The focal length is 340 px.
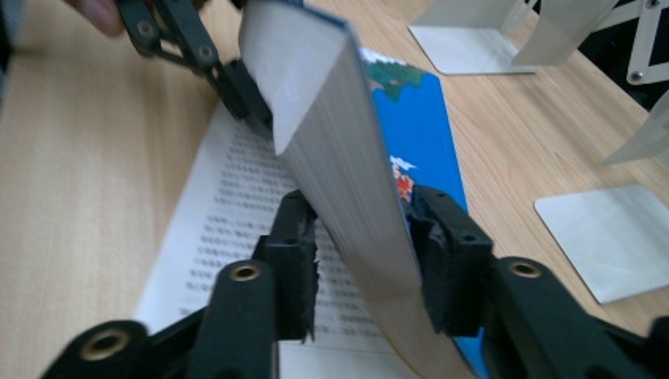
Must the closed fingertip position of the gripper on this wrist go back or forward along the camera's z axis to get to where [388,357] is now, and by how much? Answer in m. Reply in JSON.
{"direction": "forward", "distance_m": 0.069}

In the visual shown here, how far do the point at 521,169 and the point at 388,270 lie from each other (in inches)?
9.79

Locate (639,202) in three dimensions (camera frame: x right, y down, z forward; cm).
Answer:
(26.6, 1.2, 29.6)

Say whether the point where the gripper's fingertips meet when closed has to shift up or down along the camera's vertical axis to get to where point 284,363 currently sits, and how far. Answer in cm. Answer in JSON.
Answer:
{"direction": "down", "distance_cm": 8.0}

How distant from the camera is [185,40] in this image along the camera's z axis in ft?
0.463

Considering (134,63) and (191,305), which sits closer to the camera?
(191,305)

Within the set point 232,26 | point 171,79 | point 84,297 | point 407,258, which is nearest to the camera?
point 407,258

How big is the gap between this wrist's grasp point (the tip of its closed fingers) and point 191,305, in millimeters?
117

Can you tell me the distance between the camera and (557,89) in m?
0.381

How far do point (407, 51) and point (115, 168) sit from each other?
0.294 meters

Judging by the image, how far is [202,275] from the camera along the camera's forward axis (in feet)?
0.611

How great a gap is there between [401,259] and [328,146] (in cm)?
3.5

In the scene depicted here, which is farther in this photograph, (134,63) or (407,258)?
(134,63)

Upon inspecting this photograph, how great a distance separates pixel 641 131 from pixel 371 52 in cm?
23.1

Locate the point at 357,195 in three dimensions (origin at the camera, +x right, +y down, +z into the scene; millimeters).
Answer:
(6, 1, 84)

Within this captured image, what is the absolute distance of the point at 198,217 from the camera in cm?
20.6

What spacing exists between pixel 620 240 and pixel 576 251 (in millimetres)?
48

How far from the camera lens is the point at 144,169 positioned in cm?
21.7

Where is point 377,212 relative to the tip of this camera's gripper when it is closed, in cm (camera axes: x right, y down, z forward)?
(0.2, -0.1, -2.8)

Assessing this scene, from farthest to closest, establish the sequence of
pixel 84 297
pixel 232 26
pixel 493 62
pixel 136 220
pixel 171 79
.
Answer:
pixel 493 62 → pixel 232 26 → pixel 171 79 → pixel 136 220 → pixel 84 297

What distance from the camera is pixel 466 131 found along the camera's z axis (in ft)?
1.000

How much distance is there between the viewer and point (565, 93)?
1.243 feet

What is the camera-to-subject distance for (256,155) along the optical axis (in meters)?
0.242

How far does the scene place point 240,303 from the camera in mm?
60

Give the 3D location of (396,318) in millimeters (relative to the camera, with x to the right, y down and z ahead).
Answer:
(20, 41, 109)

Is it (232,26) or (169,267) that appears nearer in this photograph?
(169,267)

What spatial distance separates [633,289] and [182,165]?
32.3cm
